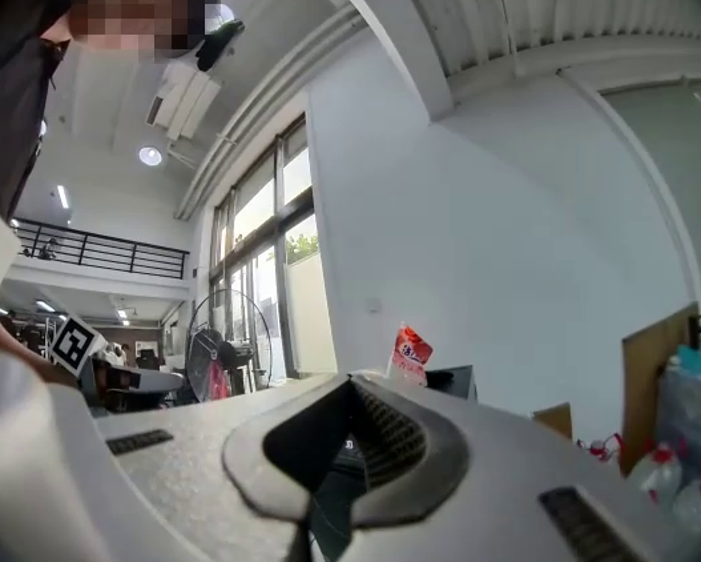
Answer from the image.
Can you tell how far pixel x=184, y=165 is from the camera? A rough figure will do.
142 in
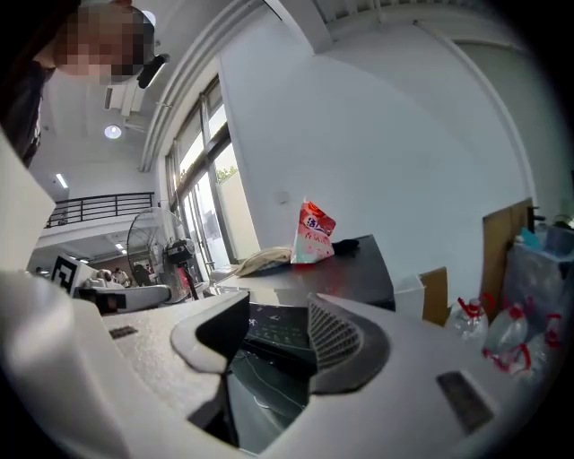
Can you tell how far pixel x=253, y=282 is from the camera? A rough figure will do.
17 in
